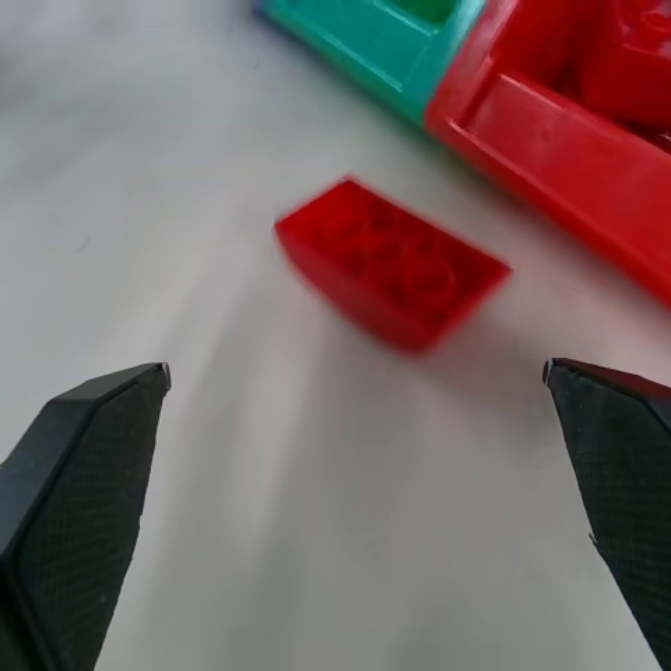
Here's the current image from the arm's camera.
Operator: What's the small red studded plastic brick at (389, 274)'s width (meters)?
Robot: About 0.035m
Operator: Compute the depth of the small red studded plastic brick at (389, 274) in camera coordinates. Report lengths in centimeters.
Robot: About 14.9cm
